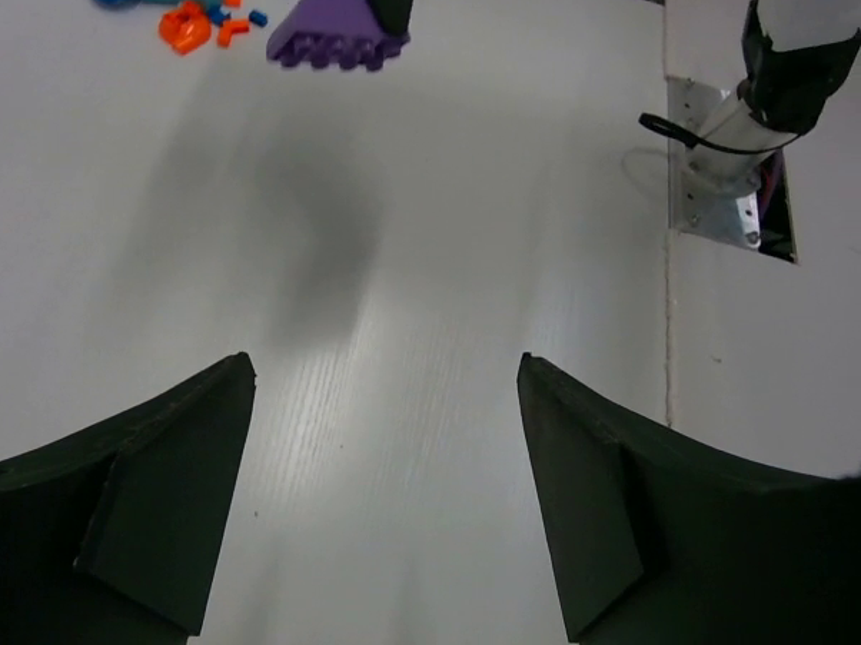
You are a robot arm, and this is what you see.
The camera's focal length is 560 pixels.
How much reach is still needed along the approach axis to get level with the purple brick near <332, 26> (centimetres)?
about 17.7 cm
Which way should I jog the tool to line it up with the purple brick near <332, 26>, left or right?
left
